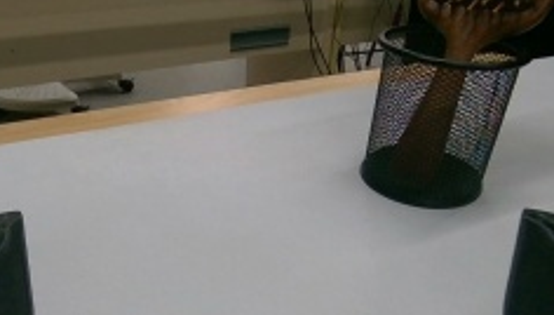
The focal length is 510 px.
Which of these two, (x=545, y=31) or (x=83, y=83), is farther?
(x=83, y=83)

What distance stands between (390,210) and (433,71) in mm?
91

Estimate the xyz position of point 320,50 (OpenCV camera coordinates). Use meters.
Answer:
(0.138, -0.356, 1.782)

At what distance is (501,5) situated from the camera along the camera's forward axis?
346mm

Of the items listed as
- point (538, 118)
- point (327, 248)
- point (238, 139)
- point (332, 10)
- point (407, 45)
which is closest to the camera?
point (327, 248)

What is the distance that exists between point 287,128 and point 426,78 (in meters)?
0.159

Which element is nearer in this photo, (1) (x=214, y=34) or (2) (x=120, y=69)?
(2) (x=120, y=69)

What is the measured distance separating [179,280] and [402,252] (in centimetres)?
13.0

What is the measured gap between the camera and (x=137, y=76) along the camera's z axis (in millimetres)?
2329

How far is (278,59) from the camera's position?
181.3 centimetres

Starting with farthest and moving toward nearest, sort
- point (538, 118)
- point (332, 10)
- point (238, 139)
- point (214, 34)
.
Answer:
point (332, 10), point (214, 34), point (538, 118), point (238, 139)

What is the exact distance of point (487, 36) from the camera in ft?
1.158

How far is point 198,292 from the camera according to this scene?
257 millimetres

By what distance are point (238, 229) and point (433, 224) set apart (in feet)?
0.402

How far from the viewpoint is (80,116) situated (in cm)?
49.6

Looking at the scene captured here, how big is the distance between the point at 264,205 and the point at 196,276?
0.271 feet

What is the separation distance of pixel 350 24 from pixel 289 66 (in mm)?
242

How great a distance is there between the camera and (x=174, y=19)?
4.913 ft

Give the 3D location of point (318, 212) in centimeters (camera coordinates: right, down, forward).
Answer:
(2.5, 3.6, 33.3)

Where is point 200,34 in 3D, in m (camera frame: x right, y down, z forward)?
(-0.235, -0.371, 1.558)

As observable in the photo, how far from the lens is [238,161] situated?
1.281ft

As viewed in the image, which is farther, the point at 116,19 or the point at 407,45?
the point at 116,19

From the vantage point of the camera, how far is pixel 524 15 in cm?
34.4
